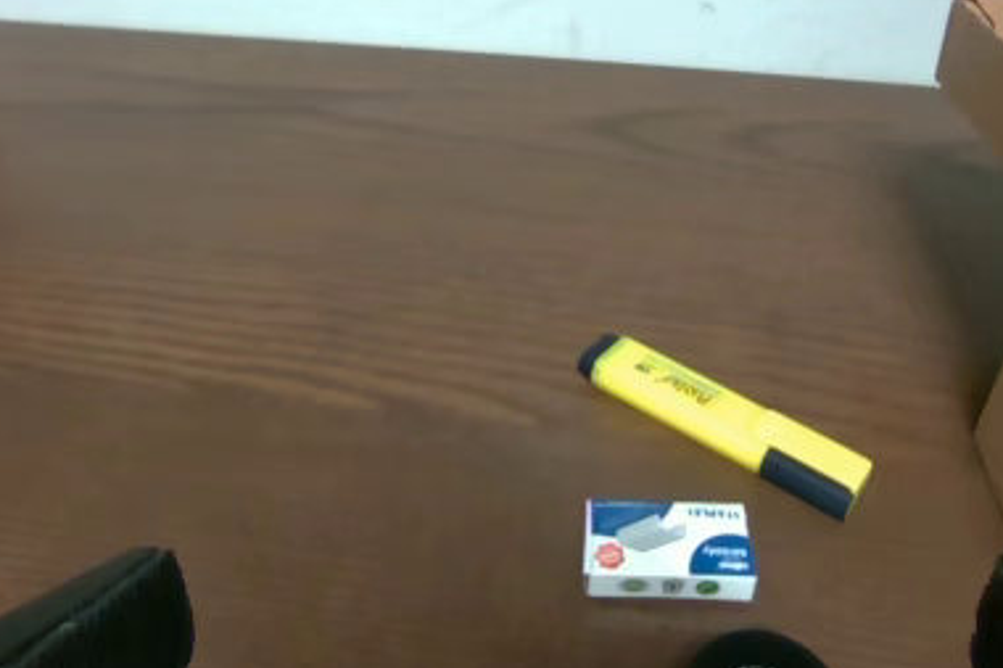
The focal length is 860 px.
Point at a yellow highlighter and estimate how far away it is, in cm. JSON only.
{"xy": [772, 447], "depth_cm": 30.6}
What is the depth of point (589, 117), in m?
0.537
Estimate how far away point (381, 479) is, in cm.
30.6
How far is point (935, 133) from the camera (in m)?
0.537
